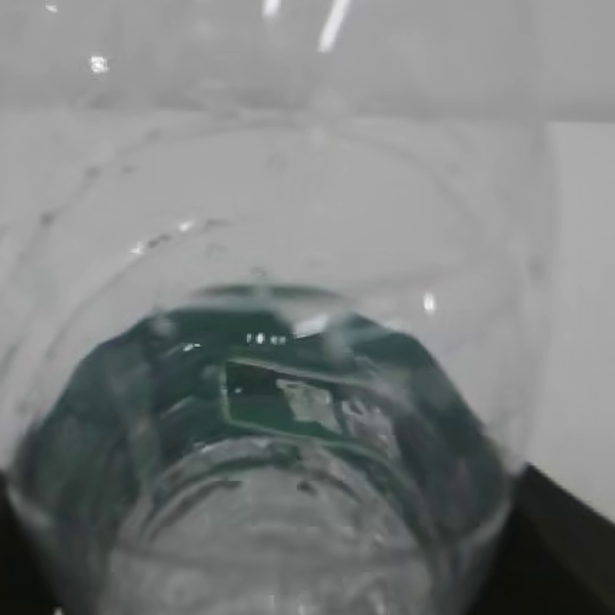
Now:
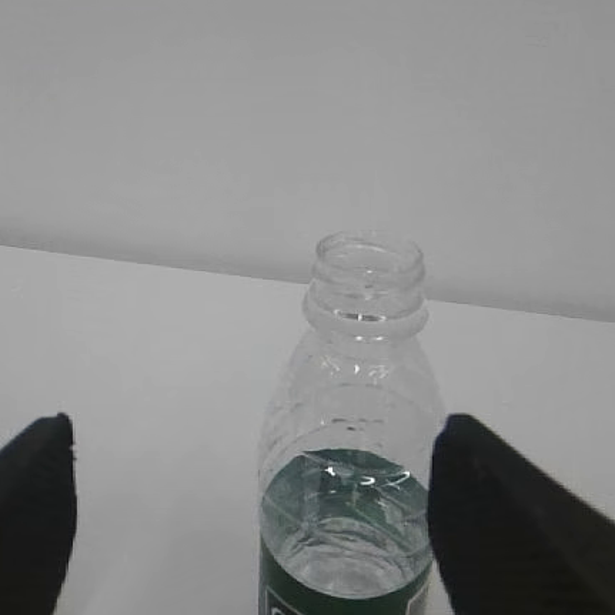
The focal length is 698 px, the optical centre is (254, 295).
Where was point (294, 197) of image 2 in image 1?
out of view
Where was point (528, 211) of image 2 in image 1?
out of view
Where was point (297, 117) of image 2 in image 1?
out of view
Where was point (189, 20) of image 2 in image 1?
out of view
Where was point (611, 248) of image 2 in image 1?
out of view
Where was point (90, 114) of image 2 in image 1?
out of view
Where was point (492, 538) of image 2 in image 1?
on the gripper
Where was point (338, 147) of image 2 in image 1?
out of view
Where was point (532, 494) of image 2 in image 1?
on the gripper
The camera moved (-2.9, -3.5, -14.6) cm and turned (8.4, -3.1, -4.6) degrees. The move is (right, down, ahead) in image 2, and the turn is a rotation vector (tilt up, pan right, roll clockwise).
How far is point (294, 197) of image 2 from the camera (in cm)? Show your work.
Match in image 1: out of view, so can't triangulate
Depth by eye ≈ 51.3 cm
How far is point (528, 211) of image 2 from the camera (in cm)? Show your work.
Match in image 1: out of view, so can't triangulate
Depth by eye ≈ 47.5 cm
